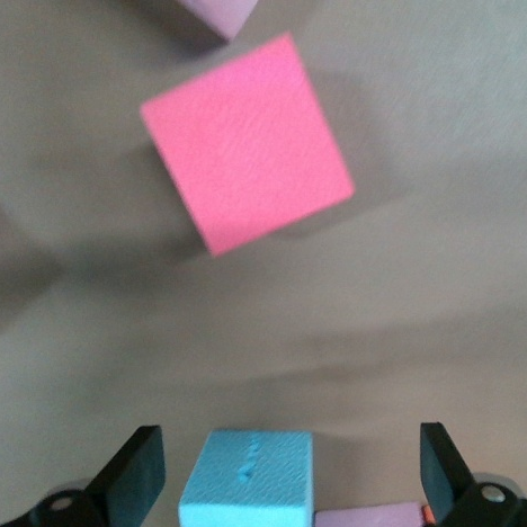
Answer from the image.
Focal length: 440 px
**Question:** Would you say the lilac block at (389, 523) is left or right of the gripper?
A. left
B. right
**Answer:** B.

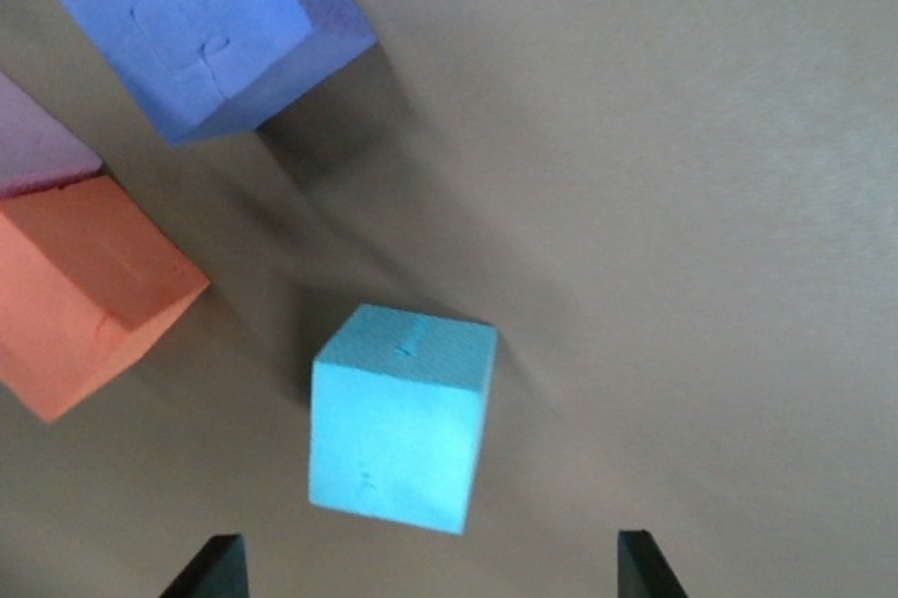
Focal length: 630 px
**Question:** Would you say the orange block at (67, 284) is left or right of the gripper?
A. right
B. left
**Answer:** B.

